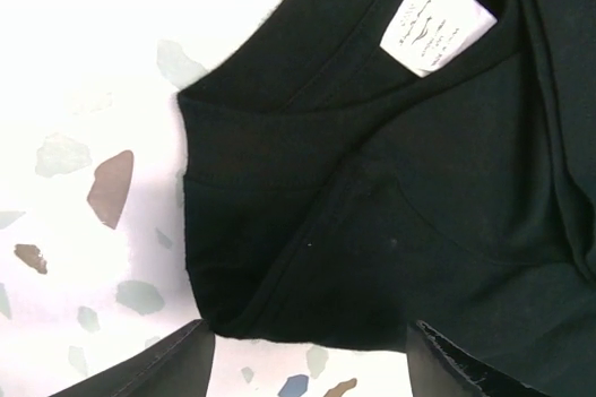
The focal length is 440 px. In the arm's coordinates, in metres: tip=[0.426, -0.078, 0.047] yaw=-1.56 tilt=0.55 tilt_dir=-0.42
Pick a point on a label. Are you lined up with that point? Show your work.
Label: at (440, 20)
Spot straight below the gripper: (295, 298)
Offset right in the image ≈ 0.054 m
Offset up in the image ≈ 0.100 m
Image right, in the arm's axes = (cos(yaw), sin(yaw)) = (cos(-1.56), sin(-1.56)) = (0.011, -1.000)
Image up, in the arm's axes = (-sin(yaw), cos(yaw)) = (1.000, 0.011)
Move = offset right × image right + offset up × image up = 0.054 × (0.011, -1.000) + 0.100 × (1.000, 0.011) = (0.101, -0.053) m
Target = tip + move = (0.426, -0.078) + (0.101, -0.053) = (0.527, -0.131) m
Distance to move = √(0.101² + (-0.053)²) = 0.114 m
Lined up (within 0.02 m)? 0.114 ≥ 0.02, so no
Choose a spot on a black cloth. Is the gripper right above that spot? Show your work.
Black cloth: at (495, 199)
Spot straight below the gripper: (295, 298)
Offset right in the image ≈ 0.084 m
Offset up in the image ≈ 0.035 m
Image right, in the arm's axes = (cos(yaw), sin(yaw)) = (cos(-1.56), sin(-1.56)) = (0.011, -1.000)
Image up, in the arm's axes = (-sin(yaw), cos(yaw)) = (1.000, 0.011)
Move = offset right × image right + offset up × image up = 0.084 × (0.011, -1.000) + 0.035 × (1.000, 0.011) = (0.036, -0.084) m
Target = tip + move = (0.426, -0.078) + (0.036, -0.084) = (0.462, -0.162) m
Distance to move = √(0.036² + (-0.084)²) = 0.091 m
Lined up (within 0.02 m)? 0.091 ≥ 0.02, so no
